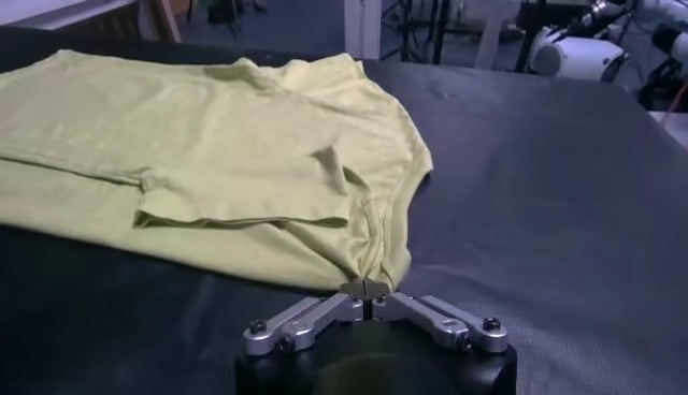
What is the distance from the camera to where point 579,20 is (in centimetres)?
167.4

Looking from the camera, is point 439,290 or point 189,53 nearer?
point 439,290

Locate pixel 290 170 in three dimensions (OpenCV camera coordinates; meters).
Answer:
(-0.053, -0.032, 0.339)

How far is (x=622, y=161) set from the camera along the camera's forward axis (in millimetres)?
358

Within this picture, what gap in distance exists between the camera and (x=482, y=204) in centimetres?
31.0

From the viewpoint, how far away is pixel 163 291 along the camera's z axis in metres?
0.243

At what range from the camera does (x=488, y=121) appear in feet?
1.355

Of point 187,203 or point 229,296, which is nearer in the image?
point 229,296

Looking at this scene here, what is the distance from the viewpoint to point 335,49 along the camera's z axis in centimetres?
289.6

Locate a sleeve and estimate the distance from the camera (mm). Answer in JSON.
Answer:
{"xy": [248, 193], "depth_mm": 313}

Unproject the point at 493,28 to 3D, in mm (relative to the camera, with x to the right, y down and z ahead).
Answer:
(536, -635, 1271)

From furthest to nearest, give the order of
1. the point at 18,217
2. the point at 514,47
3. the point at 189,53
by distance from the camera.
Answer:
1. the point at 514,47
2. the point at 189,53
3. the point at 18,217

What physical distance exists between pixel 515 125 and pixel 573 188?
114 mm

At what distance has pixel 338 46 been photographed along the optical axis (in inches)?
116.53

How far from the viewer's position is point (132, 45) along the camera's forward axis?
0.597 meters

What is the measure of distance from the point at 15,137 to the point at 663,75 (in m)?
2.175

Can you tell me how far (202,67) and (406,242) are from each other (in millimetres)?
414

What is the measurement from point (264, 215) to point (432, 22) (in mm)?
3222
